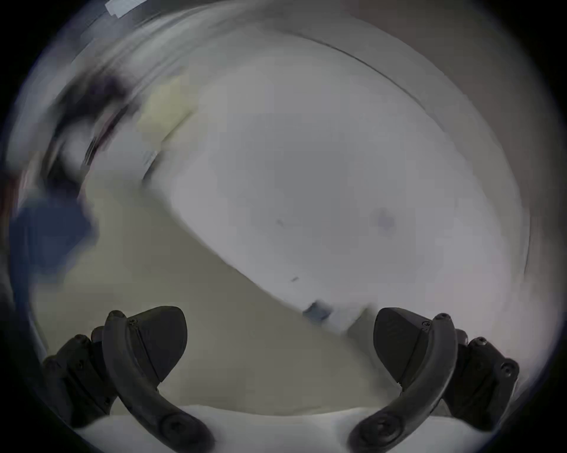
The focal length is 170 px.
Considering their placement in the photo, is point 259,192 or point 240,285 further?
point 259,192

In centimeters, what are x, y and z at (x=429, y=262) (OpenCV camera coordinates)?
(133.3, 32.6, 112.6)

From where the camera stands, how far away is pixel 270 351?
514 millimetres

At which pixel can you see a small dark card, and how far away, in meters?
[318, 310], 1.151 meters

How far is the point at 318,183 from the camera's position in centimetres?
119.6

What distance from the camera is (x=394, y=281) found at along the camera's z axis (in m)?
1.146

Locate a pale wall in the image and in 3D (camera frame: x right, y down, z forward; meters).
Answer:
(338,172), at (0.416, -0.415, 1.191)

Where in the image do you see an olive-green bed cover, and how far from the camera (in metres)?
[215,307], 0.621 metres

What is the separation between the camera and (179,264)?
2.496 ft

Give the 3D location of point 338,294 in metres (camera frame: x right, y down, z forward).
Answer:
(0.417, 0.514, 1.166)

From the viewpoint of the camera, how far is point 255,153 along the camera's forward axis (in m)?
1.225

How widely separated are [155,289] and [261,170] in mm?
1039

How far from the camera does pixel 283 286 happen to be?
1183 millimetres

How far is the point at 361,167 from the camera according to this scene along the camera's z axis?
1.181 m

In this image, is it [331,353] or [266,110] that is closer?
[331,353]

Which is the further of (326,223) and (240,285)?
(326,223)

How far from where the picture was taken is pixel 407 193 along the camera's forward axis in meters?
1.149

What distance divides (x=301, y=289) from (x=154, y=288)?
96.1 centimetres

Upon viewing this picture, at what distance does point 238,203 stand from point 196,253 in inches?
18.60

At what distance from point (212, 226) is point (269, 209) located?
0.458 m
